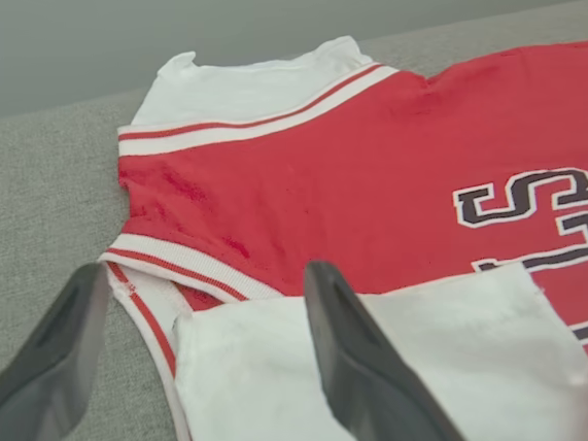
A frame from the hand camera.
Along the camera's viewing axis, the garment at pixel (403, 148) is 25.9 centimeters out.
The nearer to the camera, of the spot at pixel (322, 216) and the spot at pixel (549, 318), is the spot at pixel (549, 318).
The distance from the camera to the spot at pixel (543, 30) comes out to 36.0 centimeters.
